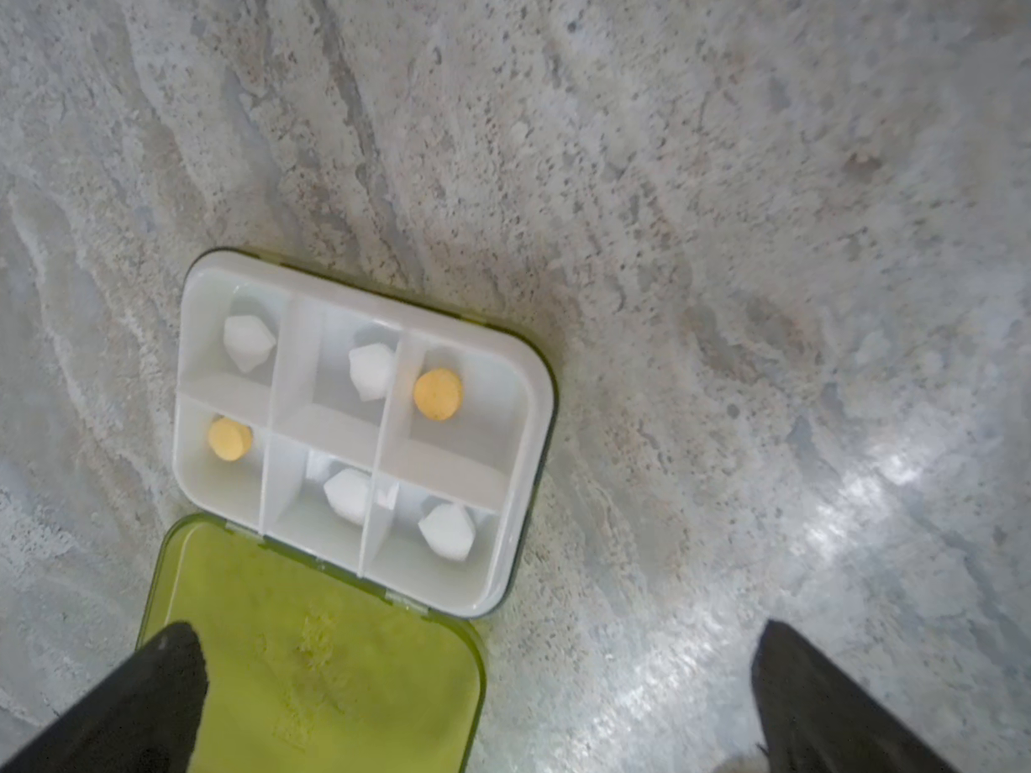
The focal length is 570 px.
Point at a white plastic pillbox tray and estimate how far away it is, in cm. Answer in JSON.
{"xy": [468, 460], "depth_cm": 14.5}
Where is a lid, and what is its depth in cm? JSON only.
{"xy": [350, 680], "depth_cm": 17.1}
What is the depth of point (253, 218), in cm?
15.5
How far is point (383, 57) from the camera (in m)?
0.14
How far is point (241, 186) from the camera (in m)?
0.15
